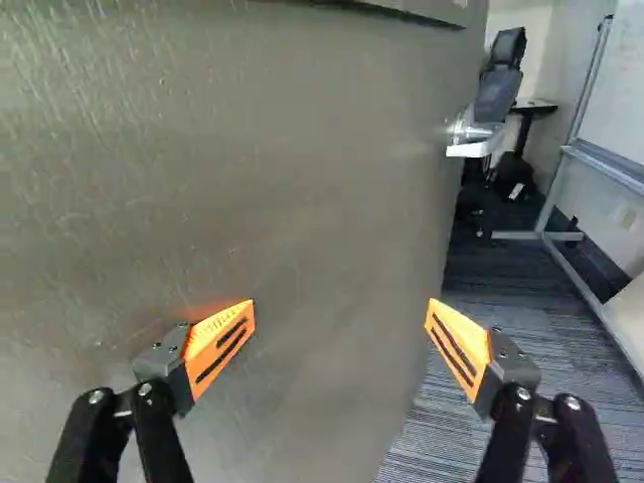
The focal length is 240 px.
From the lens, point (560, 22) is about 1.8 meters away.
Along the camera's viewing axis, point (596, 211) is 1.5 meters out.
Between point (546, 444) and point (595, 253), the nearer to the camera turns out to be point (546, 444).
In camera coordinates, point (501, 285) has a depth of 1.4 meters.
Point (462, 287) has a depth from the camera of 1.4 meters.
The distance between the lens and point (514, 189) is 2.1 meters.
